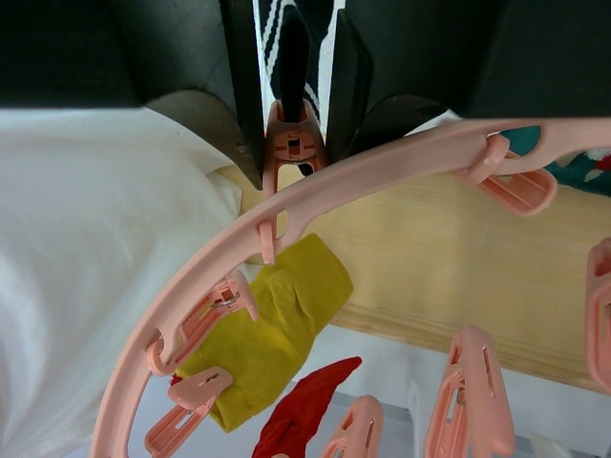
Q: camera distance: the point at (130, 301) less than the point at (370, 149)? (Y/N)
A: N
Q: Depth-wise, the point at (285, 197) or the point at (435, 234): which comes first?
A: the point at (285, 197)
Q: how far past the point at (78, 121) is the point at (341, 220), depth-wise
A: 22 cm
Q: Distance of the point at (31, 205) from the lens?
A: 25 cm
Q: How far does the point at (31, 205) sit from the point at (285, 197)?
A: 24 cm
